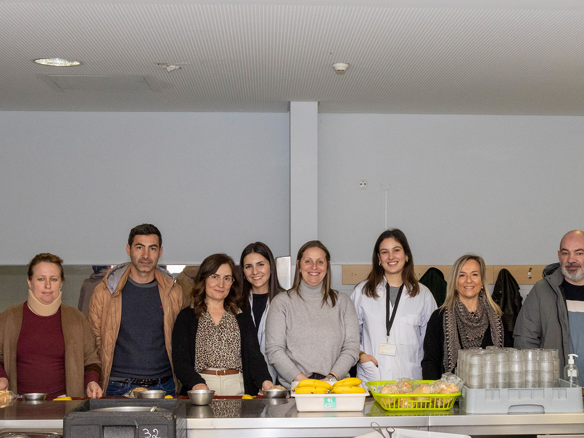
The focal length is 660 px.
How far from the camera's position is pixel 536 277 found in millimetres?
5491

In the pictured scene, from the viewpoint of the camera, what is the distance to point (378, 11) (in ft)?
10.5

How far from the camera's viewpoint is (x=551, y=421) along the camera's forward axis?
7.88ft

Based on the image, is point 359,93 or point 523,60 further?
point 359,93

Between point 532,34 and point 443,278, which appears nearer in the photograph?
point 532,34

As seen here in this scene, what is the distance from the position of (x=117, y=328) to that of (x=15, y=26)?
1.65 meters

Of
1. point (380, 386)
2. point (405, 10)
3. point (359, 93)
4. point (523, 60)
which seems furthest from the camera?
point (359, 93)

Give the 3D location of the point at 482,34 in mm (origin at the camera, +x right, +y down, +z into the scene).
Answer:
(1015, -984, 3498)

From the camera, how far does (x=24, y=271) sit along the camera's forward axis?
5406 mm

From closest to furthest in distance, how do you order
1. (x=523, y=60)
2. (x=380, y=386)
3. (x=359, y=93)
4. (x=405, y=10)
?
(x=380, y=386) < (x=405, y=10) < (x=523, y=60) < (x=359, y=93)

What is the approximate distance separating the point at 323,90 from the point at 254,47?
3.58 ft

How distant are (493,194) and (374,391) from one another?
136 inches

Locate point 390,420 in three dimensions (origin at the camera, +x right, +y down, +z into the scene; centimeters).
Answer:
(35, 72, 236)

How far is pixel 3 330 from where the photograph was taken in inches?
128

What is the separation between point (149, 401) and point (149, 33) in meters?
2.02

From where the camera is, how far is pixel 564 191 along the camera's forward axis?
5.61m

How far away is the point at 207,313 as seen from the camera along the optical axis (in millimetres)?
3394

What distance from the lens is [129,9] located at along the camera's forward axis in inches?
125

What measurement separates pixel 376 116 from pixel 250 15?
246cm

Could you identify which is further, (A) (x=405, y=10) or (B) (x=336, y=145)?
(B) (x=336, y=145)

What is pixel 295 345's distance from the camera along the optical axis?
10.8ft

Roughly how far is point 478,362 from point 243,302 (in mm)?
1442

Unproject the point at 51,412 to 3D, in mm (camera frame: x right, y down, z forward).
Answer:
(-892, 722, 2480)
